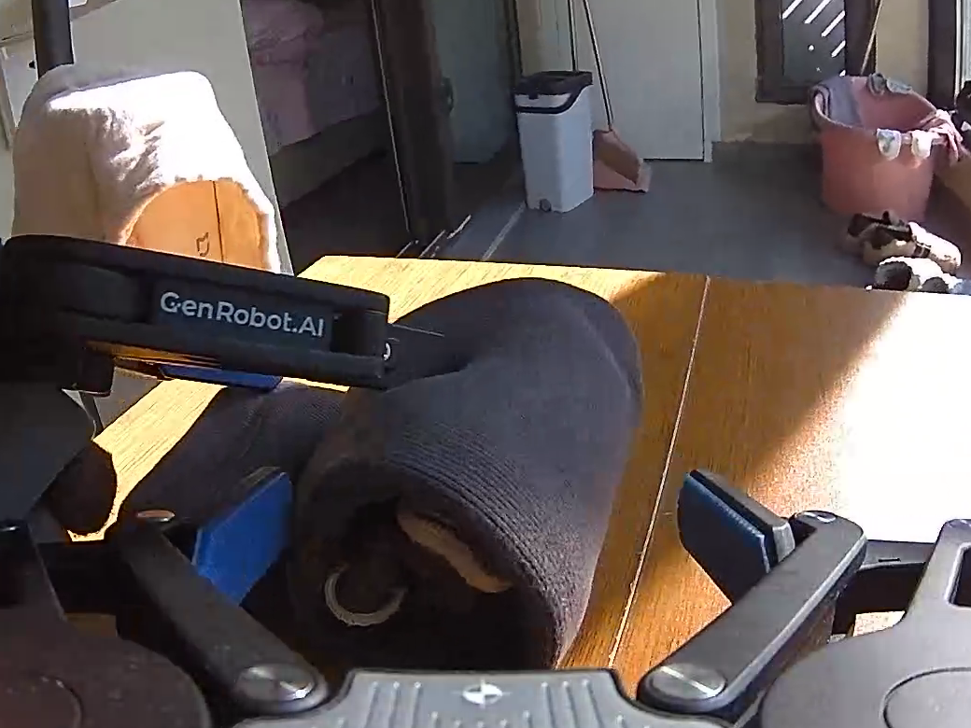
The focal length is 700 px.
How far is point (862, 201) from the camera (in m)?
1.750
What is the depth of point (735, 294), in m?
0.400
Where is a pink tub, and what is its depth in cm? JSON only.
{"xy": [850, 108], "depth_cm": 195.6}
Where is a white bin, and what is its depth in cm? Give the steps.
Location: (555, 120)
Edges: (552, 72), (555, 211)
Span in the image = √((555 − 552)² + (211 − 72)²) = 139 px
Real span ≈ 41.1 cm
Distance = focal length × real span / span in the image = 700 × 41.1 / 139 = 207.0 cm
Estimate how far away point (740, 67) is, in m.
2.298
